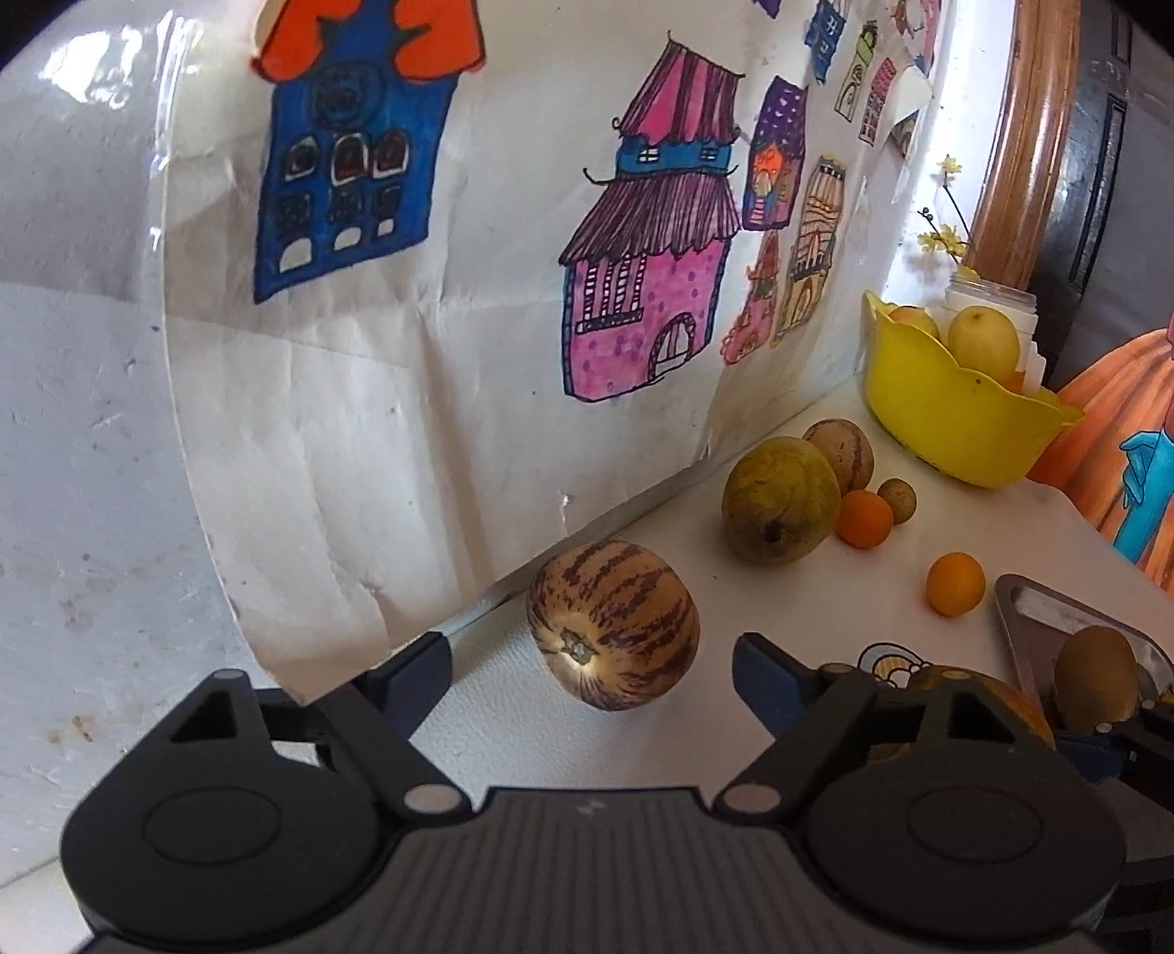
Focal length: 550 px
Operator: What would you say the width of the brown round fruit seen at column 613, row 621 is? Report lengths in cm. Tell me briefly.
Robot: 4.7 centimeters wide.
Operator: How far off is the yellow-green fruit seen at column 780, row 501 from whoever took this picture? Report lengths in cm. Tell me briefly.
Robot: Maybe 21.5 centimeters.
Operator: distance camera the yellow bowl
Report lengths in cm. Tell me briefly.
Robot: Approximately 32.4 centimeters.
